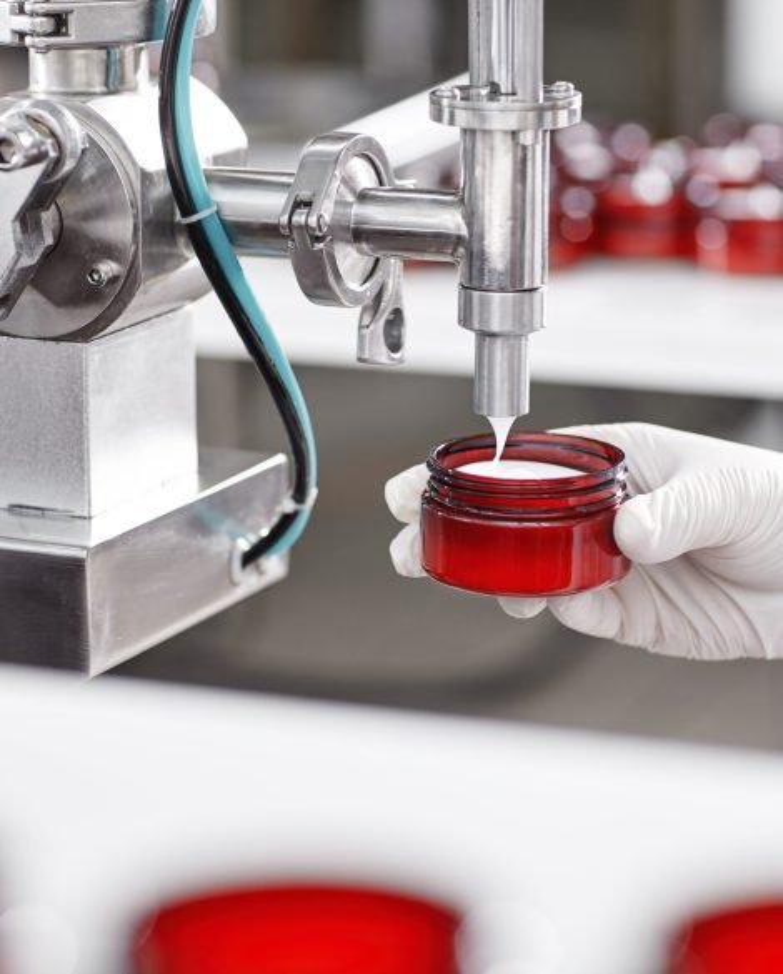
Q: Am I right that the red plastic jar seen at <525, 518> is wider than 20 cm? (Y/N)
A: N
Q: Please tell me how long the horizontal metal pipe seen at <350, 222> is. No need to be exact.
A: around 9 cm
Q: What's the cylindrical metal housing seen at <505, 210>'s width? No need to be exact.
A: around 3 cm
Q: How long is the metal clamp seen at <505, 109> in reality? No need to be exact.
A: around 5 cm
Q: i need the depth for the red plastic jar seen at <525, 518>
No need to be exact.
A: around 103 cm
Q: How far should the jaws open to grab the metal nozzle seen at <502, 375>? No need to be exact.
A: around 2 cm
Q: For the log: distance between the red plastic jar seen at <525, 518> and the metal clamp seen at <505, 109>? No need to be exact.
A: around 17 cm
